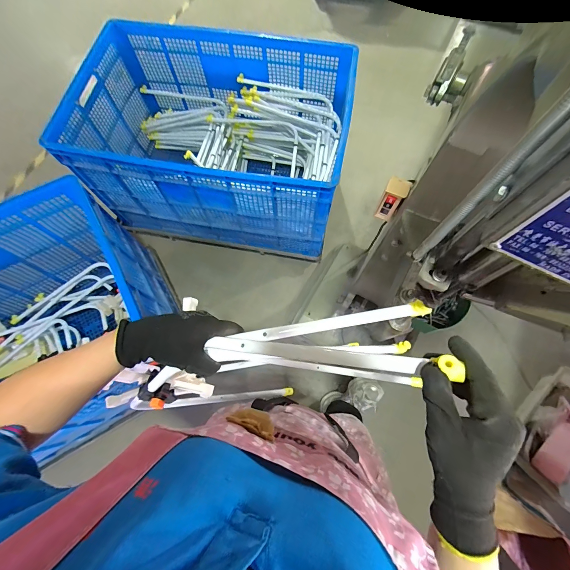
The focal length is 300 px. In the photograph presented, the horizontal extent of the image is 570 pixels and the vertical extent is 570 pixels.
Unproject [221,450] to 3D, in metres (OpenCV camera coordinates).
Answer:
(-0.047, 0.123, 0.219)

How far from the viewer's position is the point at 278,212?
1168mm

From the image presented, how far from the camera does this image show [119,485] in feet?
0.620

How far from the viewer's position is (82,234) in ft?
3.940

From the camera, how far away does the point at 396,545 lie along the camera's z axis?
0.201m

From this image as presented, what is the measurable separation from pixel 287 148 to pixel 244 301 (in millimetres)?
820

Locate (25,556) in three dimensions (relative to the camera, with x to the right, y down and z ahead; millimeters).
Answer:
(-133, 140, 152)

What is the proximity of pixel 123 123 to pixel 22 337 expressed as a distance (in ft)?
3.425

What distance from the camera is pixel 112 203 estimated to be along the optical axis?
132.9 centimetres

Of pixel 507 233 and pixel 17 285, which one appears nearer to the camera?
pixel 507 233

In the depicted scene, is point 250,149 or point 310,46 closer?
point 310,46

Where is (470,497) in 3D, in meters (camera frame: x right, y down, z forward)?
(0.157, 0.180, 0.250)

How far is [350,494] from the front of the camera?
0.704 ft

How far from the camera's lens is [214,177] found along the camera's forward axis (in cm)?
100.6

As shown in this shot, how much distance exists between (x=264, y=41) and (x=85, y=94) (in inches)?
28.72

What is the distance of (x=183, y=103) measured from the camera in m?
1.515

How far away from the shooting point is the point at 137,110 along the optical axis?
4.770 ft

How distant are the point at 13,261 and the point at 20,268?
0.043m

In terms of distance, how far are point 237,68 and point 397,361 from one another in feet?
4.804

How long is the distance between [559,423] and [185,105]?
2.214 m

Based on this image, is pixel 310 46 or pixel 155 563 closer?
pixel 155 563

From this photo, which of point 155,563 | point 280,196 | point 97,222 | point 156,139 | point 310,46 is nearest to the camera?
point 155,563

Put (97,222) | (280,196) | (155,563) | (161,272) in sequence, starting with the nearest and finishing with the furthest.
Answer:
(155,563)
(97,222)
(280,196)
(161,272)
